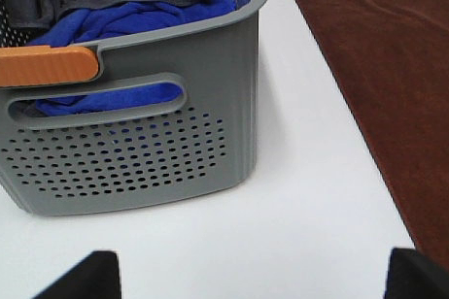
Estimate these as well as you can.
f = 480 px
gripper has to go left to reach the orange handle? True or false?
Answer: true
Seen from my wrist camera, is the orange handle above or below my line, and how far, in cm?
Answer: 2.0 cm up
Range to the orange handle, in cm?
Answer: ~29.4 cm
